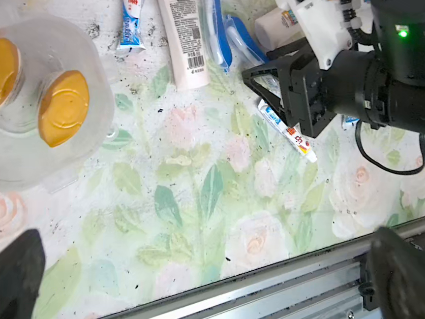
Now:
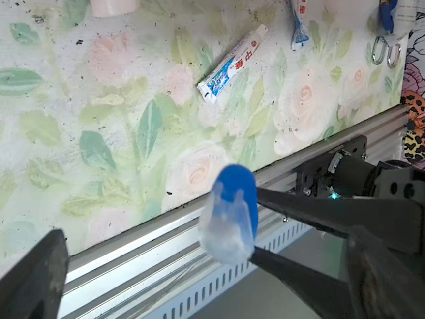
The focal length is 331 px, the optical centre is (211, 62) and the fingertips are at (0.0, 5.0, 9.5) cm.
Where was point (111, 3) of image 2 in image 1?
[189, 79]
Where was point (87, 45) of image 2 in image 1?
[166, 113]
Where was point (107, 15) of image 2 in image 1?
[184, 89]
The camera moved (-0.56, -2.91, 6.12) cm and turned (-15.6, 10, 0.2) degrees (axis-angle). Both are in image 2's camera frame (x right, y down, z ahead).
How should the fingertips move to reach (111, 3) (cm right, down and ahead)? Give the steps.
Match in image 1: (189, 79)
Lens distortion: small, but non-square pixels can throw off triangulation
Estimated depth ≈ 24.5 cm
Right of the camera ≈ -7.4 cm
Down from the camera ≈ -4.1 cm
Offset = (right, down, depth) - fingertips = (-7.4, -4.1, 24.5) - (0.0, 5.0, 9.5) = (-7.4, -9.1, 15.0) cm
Between the fingers? no
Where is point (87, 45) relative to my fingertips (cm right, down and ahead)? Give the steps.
Match in image 1: (166, 113)
Lens distortion: small, but non-square pixels can throw off triangulation
Estimated depth ≈ 26.5 cm
Right of the camera = (x - centre x) * depth / focal length = (87 - 211) * 26.5 / 331 = -9.9 cm
Down from the camera = (y - centre y) * depth / focal length = (45 - 62) * 26.5 / 331 = -1.4 cm
Offset = (right, down, depth) - fingertips = (-9.9, -1.4, 26.5) - (0.0, 5.0, 9.5) = (-9.9, -6.4, 17.0) cm
Between the fingers? no
